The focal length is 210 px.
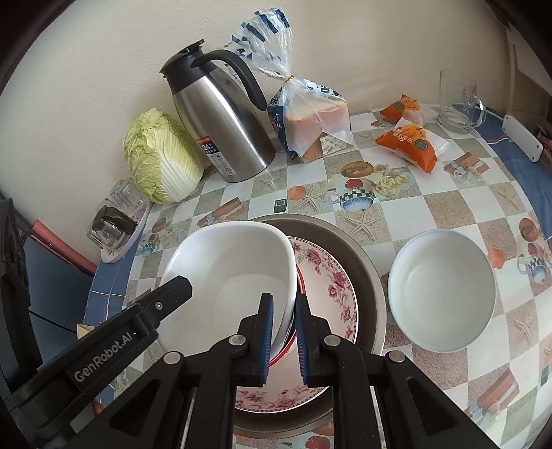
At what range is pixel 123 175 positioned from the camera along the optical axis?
52.6 cm

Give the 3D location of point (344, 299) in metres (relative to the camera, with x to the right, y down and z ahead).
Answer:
(0.058, 0.050, 0.180)

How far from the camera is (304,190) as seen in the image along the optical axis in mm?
321

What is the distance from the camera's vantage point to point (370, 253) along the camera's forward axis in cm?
23.5

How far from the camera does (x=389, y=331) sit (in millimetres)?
186

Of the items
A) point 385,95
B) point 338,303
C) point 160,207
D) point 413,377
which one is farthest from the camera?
point 160,207

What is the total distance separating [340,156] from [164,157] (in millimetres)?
322

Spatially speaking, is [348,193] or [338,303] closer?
[338,303]

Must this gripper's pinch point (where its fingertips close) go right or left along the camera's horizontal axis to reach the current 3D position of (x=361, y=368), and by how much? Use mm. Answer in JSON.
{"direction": "right", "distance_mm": 27}

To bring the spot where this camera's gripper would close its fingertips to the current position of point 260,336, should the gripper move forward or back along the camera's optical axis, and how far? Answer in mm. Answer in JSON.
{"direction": "back", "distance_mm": 46}

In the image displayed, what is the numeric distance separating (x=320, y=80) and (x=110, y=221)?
59.4 centimetres

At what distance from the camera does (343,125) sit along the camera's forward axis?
29.0cm

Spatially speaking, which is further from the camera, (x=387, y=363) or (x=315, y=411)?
(x=315, y=411)

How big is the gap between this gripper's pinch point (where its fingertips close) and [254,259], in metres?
0.052

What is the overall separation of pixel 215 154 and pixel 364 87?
0.348m

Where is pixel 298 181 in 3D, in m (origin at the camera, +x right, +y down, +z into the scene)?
(0.030, -0.100, 0.334)

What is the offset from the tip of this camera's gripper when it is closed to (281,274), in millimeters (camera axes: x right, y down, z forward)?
(0, -13, 29)

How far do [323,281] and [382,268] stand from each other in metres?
0.076

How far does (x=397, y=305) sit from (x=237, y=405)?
0.166m

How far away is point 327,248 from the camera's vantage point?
20.5 centimetres

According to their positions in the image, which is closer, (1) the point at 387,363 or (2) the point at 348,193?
(1) the point at 387,363

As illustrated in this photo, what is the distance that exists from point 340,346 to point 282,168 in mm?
350

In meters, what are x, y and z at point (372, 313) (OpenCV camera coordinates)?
(0.075, 0.057, 0.153)

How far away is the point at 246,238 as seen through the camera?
16.3 centimetres

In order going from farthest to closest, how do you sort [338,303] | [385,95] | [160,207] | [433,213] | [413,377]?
[160,207], [385,95], [433,213], [338,303], [413,377]

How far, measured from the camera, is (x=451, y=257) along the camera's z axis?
6.41 inches

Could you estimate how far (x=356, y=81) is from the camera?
13.01 inches
